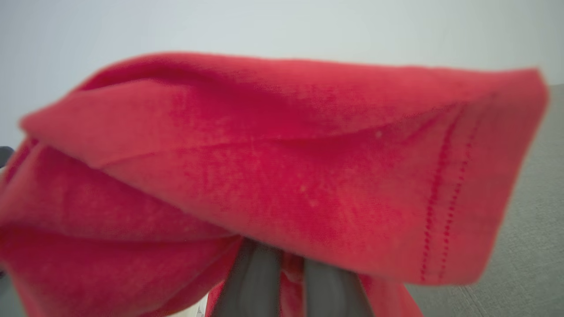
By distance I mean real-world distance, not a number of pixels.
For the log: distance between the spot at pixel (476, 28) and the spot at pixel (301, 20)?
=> 37.9 centimetres
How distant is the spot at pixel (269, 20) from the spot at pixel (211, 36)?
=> 14.3 centimetres
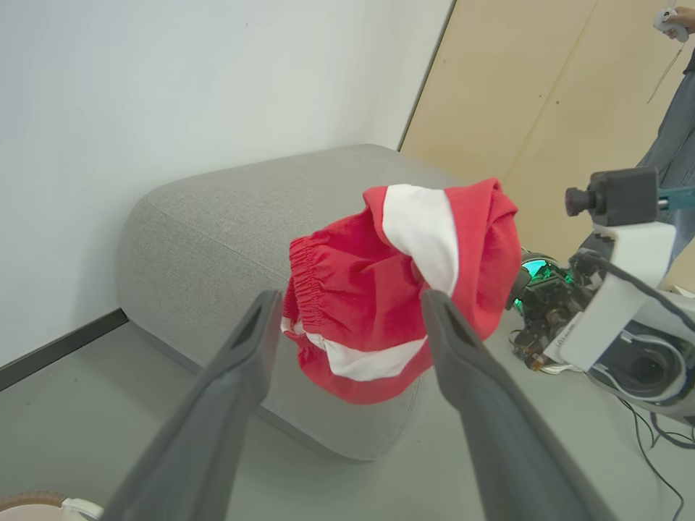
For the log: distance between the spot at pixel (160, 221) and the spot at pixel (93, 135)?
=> 15.0 centimetres
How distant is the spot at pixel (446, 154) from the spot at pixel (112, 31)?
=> 164.6 centimetres
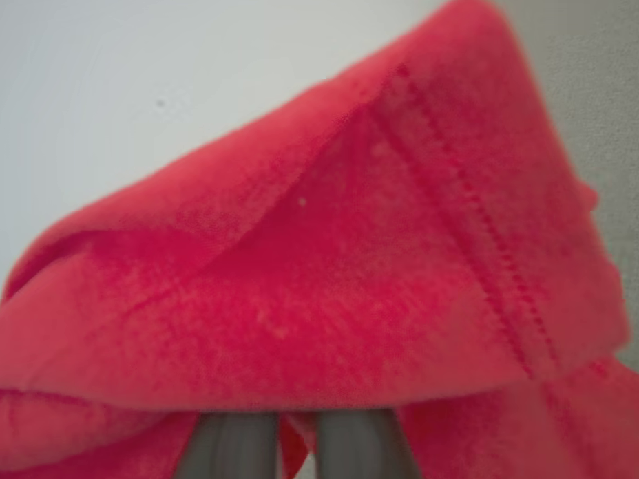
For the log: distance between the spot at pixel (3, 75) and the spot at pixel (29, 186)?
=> 10.5 centimetres
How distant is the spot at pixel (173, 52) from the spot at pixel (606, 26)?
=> 39.4 centimetres
